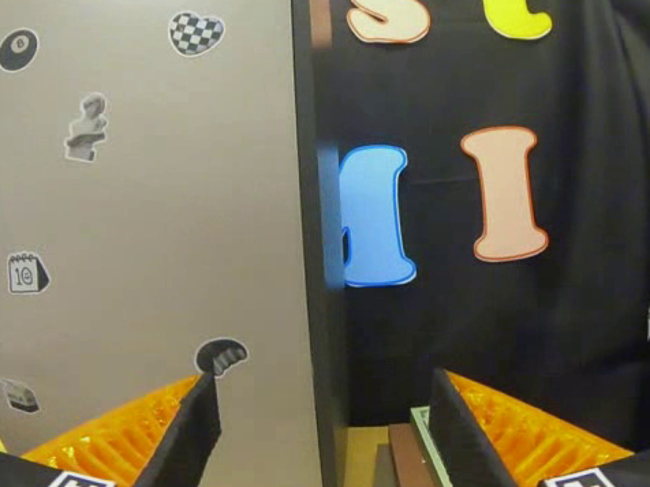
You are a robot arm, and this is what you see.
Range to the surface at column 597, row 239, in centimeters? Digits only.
81
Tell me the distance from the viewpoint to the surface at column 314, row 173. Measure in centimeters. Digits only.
34
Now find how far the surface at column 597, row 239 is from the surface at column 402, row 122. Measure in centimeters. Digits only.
51
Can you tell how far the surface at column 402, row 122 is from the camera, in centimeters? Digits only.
84
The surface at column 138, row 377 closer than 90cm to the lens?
Yes
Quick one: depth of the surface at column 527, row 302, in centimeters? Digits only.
86
